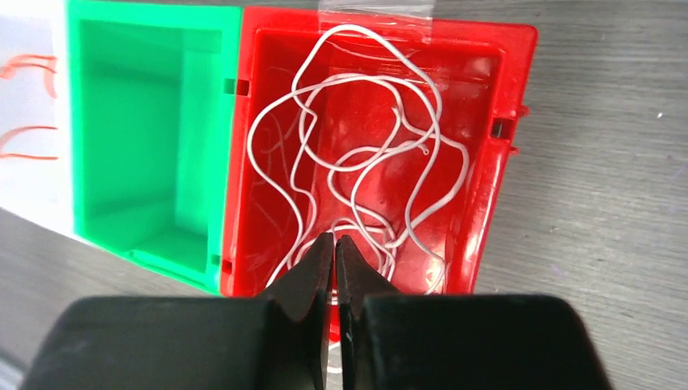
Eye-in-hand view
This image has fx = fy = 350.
Compute the depth of the point at [588, 93] in camera coordinates. Tell me briefly.
Approximately 0.176 meters.
Depth estimate for the point at [235, 102], please. Answer in a sentence.
The depth is 0.163 meters.
How far from the camera would you say the point at [400, 328] is? Answer in a sentence.
The depth is 0.033 meters.
What is the direct line distance between the point at [400, 328] and the point at [299, 201]? Tell me briefly.
Just about 0.197 meters.
Tell me how far into the scene the point at [299, 201] sits, measured from the camera. Answer in a sentence.
The point at [299, 201] sits about 0.227 meters away.
How far away from the viewer does the point at [161, 366] sit? Answer in a sentence.
The depth is 0.031 meters.
